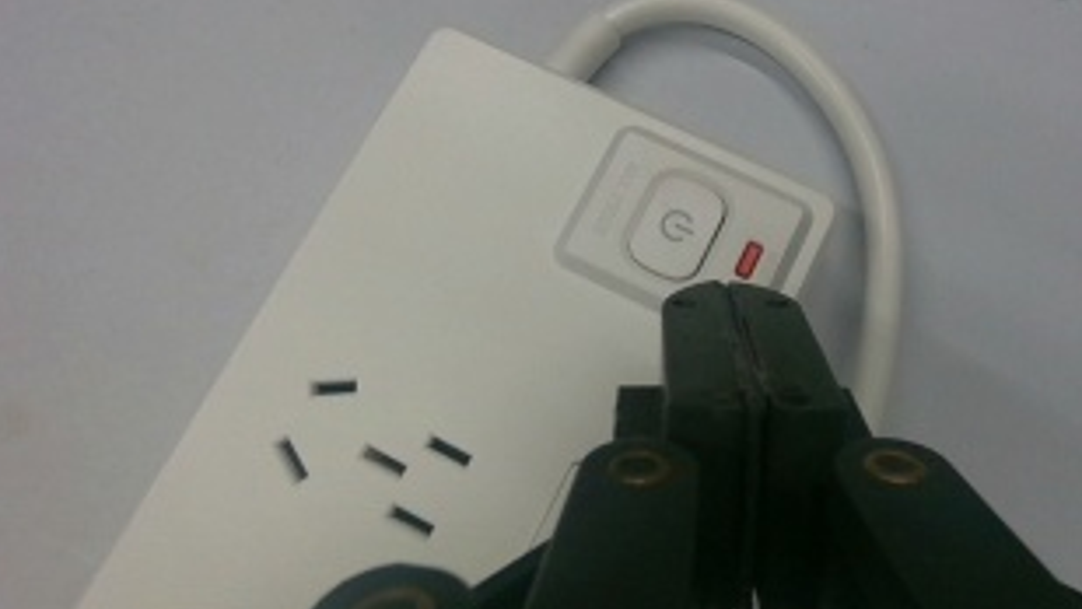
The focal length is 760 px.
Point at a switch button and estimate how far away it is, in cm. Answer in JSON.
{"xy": [681, 218], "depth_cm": 13.4}
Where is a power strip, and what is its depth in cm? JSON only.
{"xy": [404, 414], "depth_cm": 13.0}
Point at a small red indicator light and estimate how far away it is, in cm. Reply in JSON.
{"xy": [754, 250], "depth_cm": 13.3}
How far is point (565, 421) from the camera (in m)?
0.129
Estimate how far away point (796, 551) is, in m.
0.075
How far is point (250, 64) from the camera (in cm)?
17.3
